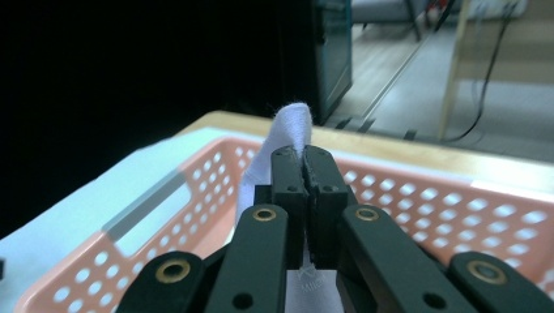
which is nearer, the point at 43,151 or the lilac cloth the lilac cloth
